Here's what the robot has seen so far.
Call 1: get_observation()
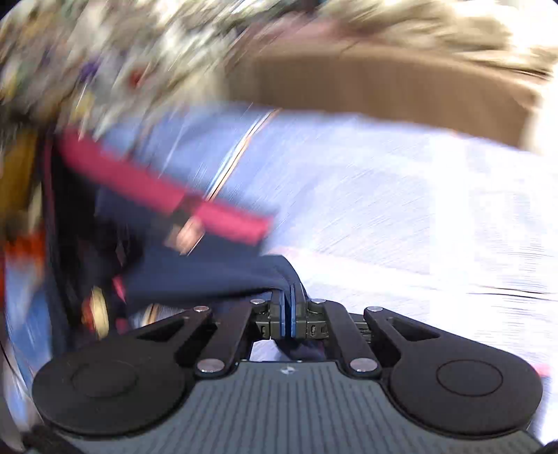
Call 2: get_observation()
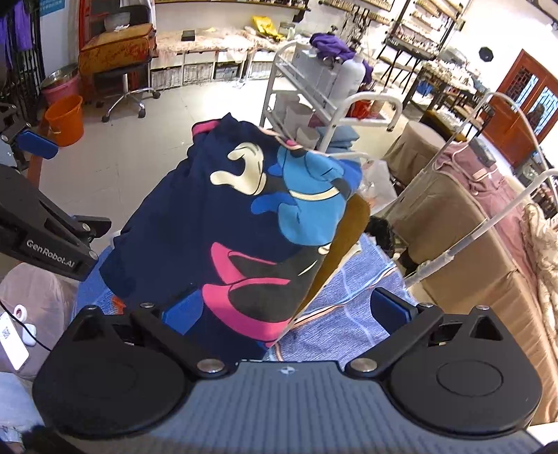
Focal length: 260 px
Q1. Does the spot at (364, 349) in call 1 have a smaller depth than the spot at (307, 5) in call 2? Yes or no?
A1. yes

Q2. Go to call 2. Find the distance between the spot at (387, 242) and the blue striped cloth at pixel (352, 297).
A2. 28.1 in

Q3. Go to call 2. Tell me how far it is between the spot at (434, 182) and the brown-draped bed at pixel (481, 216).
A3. 11.6 in

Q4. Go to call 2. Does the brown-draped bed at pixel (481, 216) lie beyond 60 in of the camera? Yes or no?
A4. no

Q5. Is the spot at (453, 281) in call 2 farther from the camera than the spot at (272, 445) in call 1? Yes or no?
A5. yes

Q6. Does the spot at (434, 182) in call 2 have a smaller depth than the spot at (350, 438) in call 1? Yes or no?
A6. no

